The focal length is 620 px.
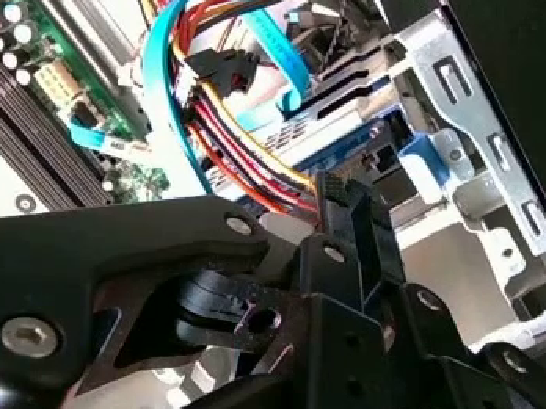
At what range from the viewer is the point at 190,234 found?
107 millimetres

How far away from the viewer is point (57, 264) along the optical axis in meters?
0.09

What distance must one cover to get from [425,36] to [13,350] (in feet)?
0.39

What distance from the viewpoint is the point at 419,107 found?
181mm

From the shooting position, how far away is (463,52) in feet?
0.50

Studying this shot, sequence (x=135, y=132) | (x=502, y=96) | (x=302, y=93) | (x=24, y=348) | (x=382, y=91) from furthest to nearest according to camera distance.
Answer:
1. (x=135, y=132)
2. (x=302, y=93)
3. (x=382, y=91)
4. (x=502, y=96)
5. (x=24, y=348)

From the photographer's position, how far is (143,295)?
10.0 centimetres

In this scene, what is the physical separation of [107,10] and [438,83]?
0.22 m

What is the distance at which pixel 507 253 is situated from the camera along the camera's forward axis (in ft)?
0.60

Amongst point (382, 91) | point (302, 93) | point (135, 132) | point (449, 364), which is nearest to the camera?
point (449, 364)

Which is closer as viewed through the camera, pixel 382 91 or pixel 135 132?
pixel 382 91

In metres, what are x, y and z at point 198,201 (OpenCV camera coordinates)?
(-0.014, 0.000, 0.118)

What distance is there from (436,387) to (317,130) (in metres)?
0.11

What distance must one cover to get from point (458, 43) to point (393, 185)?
4.9cm

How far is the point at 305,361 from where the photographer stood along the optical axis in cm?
8.6

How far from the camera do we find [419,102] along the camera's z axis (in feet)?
0.59

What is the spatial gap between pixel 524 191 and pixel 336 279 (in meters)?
0.08

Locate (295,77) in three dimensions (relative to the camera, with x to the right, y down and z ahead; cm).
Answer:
(0.8, -4.5, 22.7)

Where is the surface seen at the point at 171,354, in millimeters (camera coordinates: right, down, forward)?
(-18, 27, 111)

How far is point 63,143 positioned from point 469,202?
0.23 m

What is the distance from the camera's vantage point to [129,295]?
9.7 cm

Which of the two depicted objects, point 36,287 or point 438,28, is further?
point 438,28

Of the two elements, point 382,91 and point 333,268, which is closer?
point 333,268
